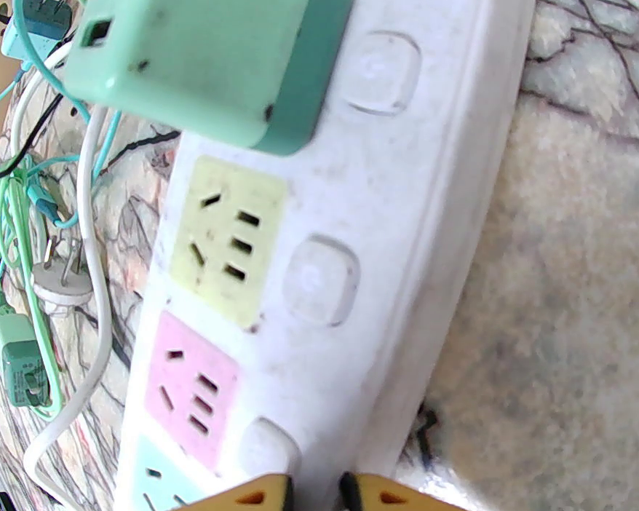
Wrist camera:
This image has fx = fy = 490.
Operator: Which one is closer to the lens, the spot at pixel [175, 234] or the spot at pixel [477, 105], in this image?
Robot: spot at pixel [477, 105]
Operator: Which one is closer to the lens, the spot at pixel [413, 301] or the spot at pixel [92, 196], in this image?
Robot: spot at pixel [413, 301]
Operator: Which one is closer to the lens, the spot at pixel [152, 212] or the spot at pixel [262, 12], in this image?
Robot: spot at pixel [262, 12]
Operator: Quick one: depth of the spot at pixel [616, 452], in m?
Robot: 0.082
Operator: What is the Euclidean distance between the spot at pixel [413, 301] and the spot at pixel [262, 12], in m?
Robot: 0.056
